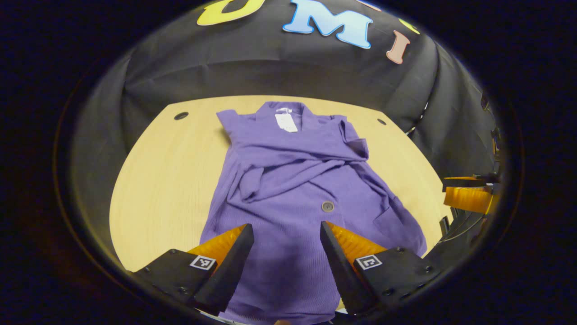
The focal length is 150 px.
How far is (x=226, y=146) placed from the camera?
1.062ft

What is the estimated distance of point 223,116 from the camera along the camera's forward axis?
0.311 meters

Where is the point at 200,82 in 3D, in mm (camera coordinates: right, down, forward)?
(-401, -426, 461)

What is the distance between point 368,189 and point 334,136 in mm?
173

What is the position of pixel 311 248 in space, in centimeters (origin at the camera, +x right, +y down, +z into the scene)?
(3.4, 13.9, 18.0)

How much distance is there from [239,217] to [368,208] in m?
0.235

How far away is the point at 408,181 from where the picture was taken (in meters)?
0.325

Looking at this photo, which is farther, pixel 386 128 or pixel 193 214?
pixel 386 128

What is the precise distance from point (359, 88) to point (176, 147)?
0.836 meters

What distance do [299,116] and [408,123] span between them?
86.8cm

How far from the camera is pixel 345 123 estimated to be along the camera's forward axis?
375mm

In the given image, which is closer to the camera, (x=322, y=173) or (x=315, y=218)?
(x=315, y=218)

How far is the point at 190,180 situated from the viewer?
0.243 metres

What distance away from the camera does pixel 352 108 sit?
638 mm

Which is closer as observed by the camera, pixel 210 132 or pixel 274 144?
pixel 274 144

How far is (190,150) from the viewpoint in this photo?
0.988 ft

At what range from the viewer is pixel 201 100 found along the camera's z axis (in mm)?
518
